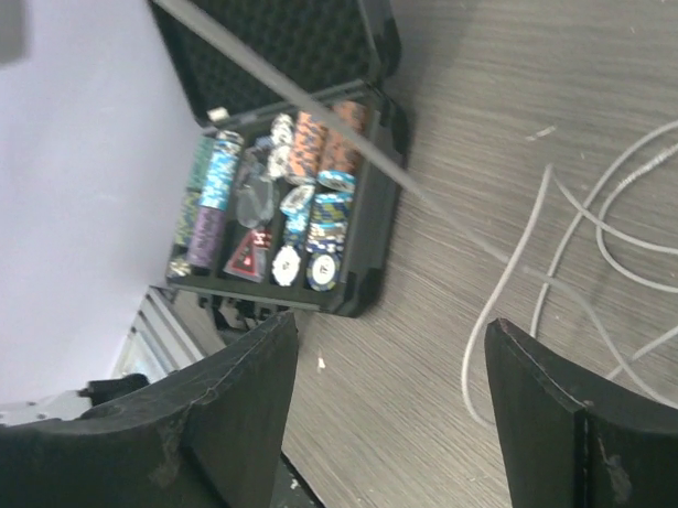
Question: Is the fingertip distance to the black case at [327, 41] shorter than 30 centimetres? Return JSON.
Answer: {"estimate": false}

